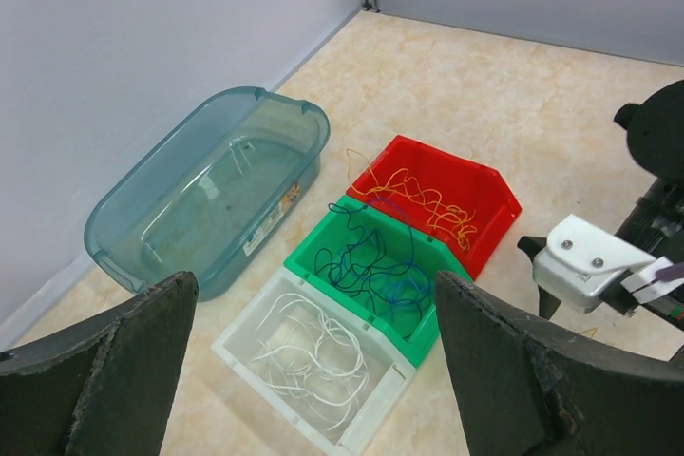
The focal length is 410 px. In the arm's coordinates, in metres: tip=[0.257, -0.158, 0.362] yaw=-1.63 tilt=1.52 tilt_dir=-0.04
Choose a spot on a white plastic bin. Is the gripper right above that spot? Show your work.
White plastic bin: at (379, 404)
Spot straight below the gripper: (401, 443)
Offset right in the image: about -0.015 m
Offset up in the image: about 0.031 m
Image right, in the arm's axes = (cos(yaw), sin(yaw)) = (cos(-1.63), sin(-1.63)) = (-0.059, -0.998)
Image up, in the arm's axes = (-sin(yaw), cos(yaw)) = (0.998, -0.059)
Move = offset right * image right + offset up * image up = -0.015 * (-0.059, -0.998) + 0.031 * (0.998, -0.059) = (0.032, 0.013) m
Target = tip + move = (0.257, -0.158) + (0.032, 0.013) = (0.289, -0.145) m
Length of the move = sqrt(0.032^2 + 0.013^2) = 0.035 m
Lined up (within 0.02 m)? 0.035 >= 0.02, so no
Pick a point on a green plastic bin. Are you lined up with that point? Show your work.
Green plastic bin: at (307, 249)
Spot straight below the gripper: (401, 443)
Offset right in the image: about -0.078 m
Offset up in the image: about 0.197 m
Image right, in the arm's axes = (cos(yaw), sin(yaw)) = (cos(-1.63), sin(-1.63)) = (-0.059, -0.998)
Image up, in the arm's axes = (-sin(yaw), cos(yaw)) = (0.998, -0.059)
Move = offset right * image right + offset up * image up = -0.078 * (-0.059, -0.998) + 0.197 * (0.998, -0.059) = (0.201, 0.066) m
Target = tip + move = (0.257, -0.158) + (0.201, 0.066) = (0.458, -0.092) m
Length of the move = sqrt(0.201^2 + 0.066^2) = 0.212 m
Lined up (within 0.02 m)? 0.212 >= 0.02, so no
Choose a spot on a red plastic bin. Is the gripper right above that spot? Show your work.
Red plastic bin: at (500, 204)
Spot straight below the gripper: (401, 443)
Offset right in the image: about 0.154 m
Offset up in the image: about 0.253 m
Image right, in the arm's axes = (cos(yaw), sin(yaw)) = (cos(-1.63), sin(-1.63)) = (-0.059, -0.998)
Image up, in the arm's axes = (-sin(yaw), cos(yaw)) = (0.998, -0.059)
Move = offset right * image right + offset up * image up = 0.154 * (-0.059, -0.998) + 0.253 * (0.998, -0.059) = (0.243, -0.169) m
Target = tip + move = (0.257, -0.158) + (0.243, -0.169) = (0.500, -0.327) m
Length of the move = sqrt(0.243^2 + (-0.169)^2) = 0.296 m
Lined up (within 0.02 m)? 0.296 >= 0.02, so no
